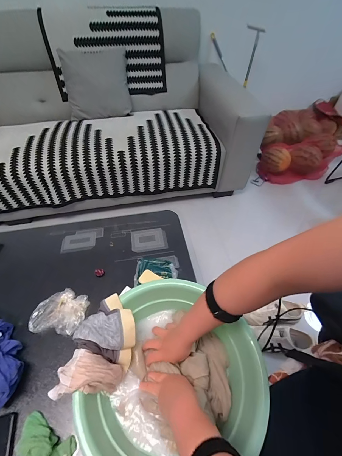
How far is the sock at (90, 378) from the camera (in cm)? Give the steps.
Edge pixels: (57, 373), (124, 373)
Physical size ≈ 13.1 cm
Size in the image = 124 - 57 = 67 px
Focal length ≈ 220 px
Depth = focal length · physical size / size in the image = 220 · 13.1 / 67 = 43.0 cm
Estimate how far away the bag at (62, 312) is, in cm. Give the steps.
Edge pixels: (30, 316), (85, 316)
Physical size ≈ 14.9 cm
Size in the image = 85 - 30 = 55 px
Depth = focal length · physical size / size in the image = 220 · 14.9 / 55 = 59.6 cm
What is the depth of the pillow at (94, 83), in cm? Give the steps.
Edge pixels: (57, 50), (131, 111)
Physical size ≈ 57.0 cm
Size in the image = √((131 - 57)² + (111 - 50)²) = 96 px
Depth = focal length · physical size / size in the image = 220 · 57.0 / 96 = 130.6 cm
